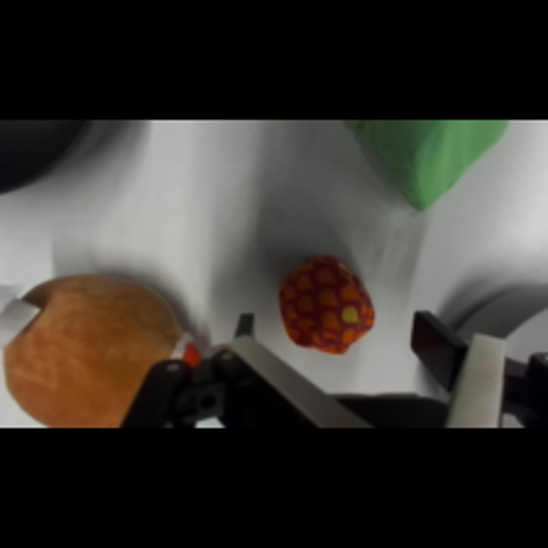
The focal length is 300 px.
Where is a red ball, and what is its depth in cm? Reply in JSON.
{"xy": [326, 304], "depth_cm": 18.5}
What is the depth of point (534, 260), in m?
0.242
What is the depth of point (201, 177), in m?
0.211
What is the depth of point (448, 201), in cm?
22.5
